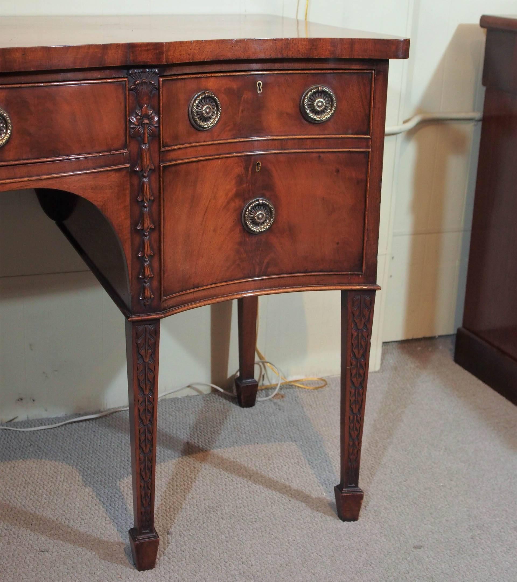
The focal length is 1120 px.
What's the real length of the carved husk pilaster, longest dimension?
I'd guess 0.40 metres.
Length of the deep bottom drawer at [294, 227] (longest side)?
About 0.37 metres, I think.
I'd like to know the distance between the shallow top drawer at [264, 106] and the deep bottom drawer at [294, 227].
Around 0.24 metres.
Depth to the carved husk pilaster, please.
I'd say 1.90 metres.
